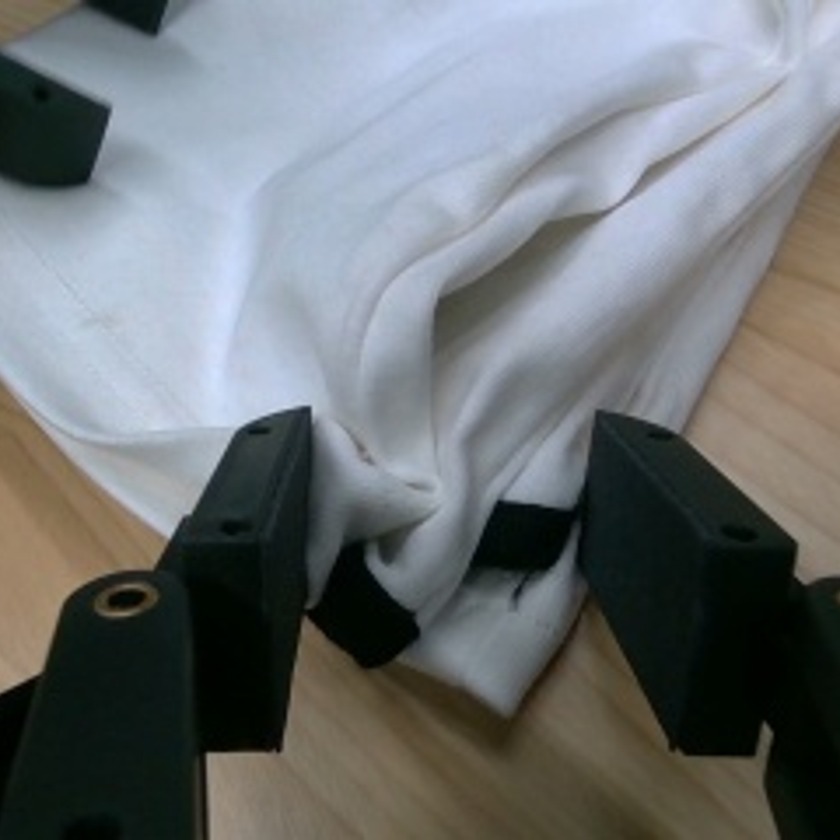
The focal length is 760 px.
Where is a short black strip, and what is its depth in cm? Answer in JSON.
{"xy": [358, 617], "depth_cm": 8.8}
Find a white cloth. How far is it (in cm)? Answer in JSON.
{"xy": [425, 218], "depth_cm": 9.2}
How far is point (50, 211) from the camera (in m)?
0.155
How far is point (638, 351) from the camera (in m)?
0.101
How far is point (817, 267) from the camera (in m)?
0.133
